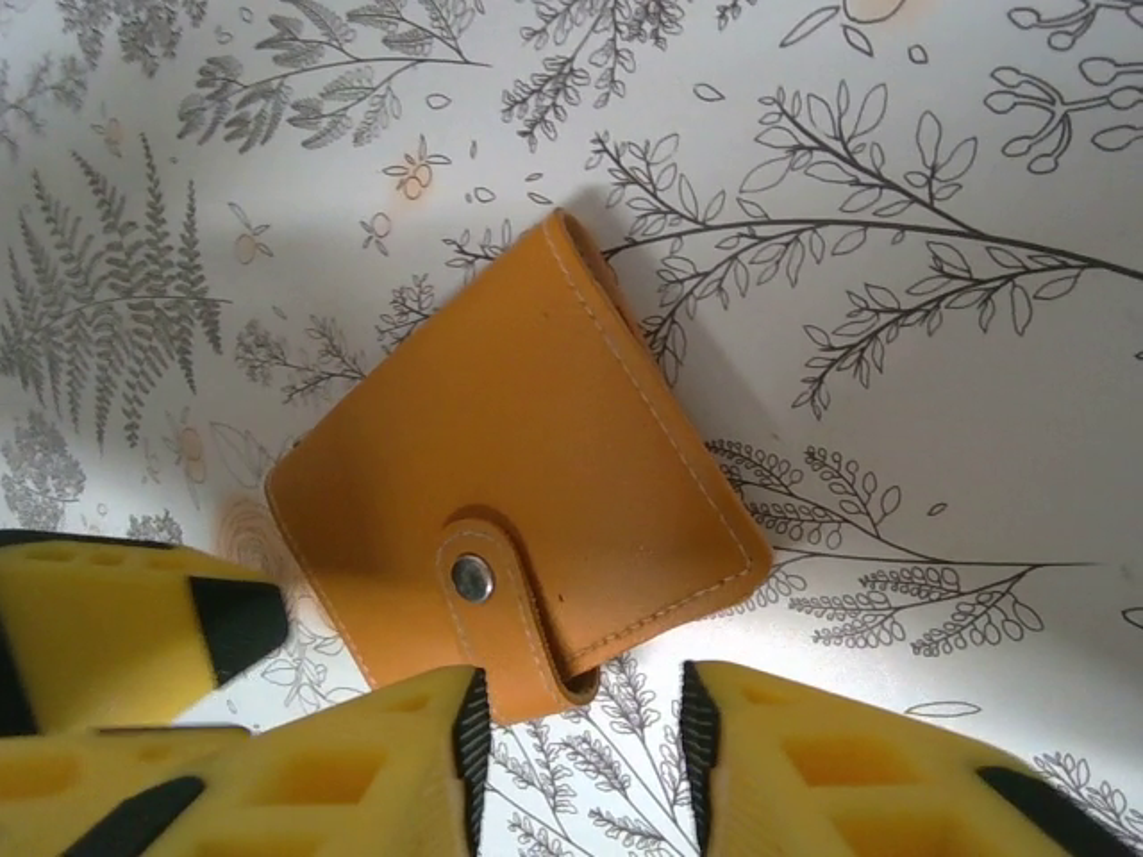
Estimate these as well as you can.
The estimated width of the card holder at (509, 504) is 7.3 cm.
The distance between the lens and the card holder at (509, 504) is 13.3 cm.
